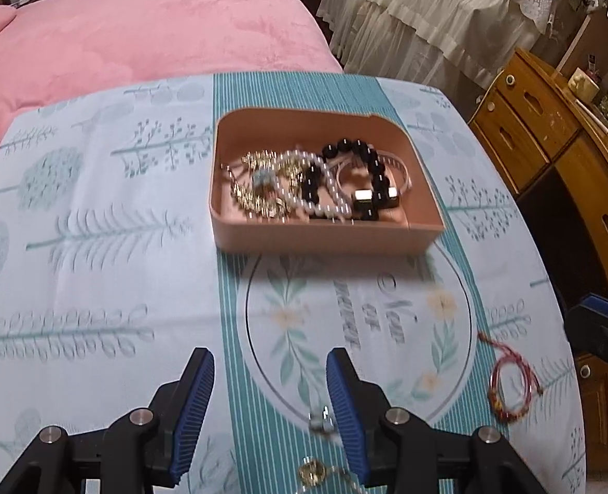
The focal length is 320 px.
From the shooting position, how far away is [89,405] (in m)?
0.165

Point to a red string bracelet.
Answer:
[513, 384]

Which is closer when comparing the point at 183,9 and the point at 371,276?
the point at 371,276

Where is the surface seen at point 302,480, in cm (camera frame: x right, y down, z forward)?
(0.3, 15.2, 16.9)

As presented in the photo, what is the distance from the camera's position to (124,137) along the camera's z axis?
11.34 inches

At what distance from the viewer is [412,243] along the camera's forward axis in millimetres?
251

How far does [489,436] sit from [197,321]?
195 mm

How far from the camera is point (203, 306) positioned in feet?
0.716

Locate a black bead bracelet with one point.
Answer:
(376,171)

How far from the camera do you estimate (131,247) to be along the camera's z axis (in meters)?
0.229

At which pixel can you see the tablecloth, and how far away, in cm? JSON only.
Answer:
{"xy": [98, 280], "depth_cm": 21.1}

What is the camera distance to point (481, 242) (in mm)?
303

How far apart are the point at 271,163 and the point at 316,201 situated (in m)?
0.056

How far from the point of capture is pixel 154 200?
0.255 m

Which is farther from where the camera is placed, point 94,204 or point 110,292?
point 94,204

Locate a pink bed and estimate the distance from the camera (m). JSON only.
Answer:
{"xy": [98, 72], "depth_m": 0.546}

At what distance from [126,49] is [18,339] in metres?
0.765

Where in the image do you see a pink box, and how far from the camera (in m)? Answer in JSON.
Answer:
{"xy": [321, 242], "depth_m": 0.238}

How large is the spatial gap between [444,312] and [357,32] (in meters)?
1.626

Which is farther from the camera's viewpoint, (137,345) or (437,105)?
(437,105)

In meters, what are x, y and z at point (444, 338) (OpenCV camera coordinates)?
(0.120, 0.074, 0.242)

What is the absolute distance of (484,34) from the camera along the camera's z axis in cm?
76.6
